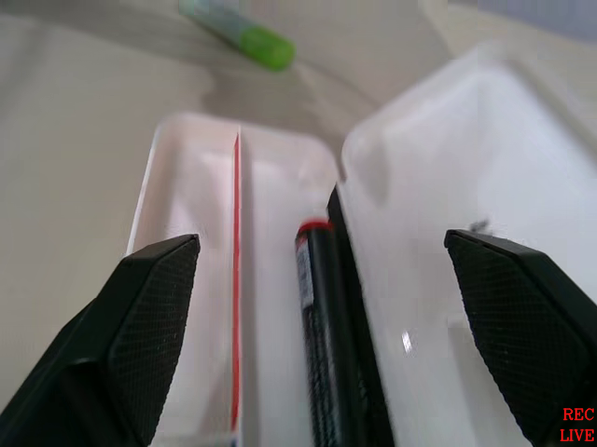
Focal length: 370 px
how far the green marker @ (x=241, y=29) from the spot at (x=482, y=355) 11 in
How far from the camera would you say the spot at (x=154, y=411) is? 3 in
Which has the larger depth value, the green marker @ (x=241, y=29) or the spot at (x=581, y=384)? The green marker @ (x=241, y=29)
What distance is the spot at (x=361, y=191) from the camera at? 7 in
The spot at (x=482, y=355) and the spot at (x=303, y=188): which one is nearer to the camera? The spot at (x=482, y=355)
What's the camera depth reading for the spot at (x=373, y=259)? 6 in
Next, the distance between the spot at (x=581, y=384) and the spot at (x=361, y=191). 5 in
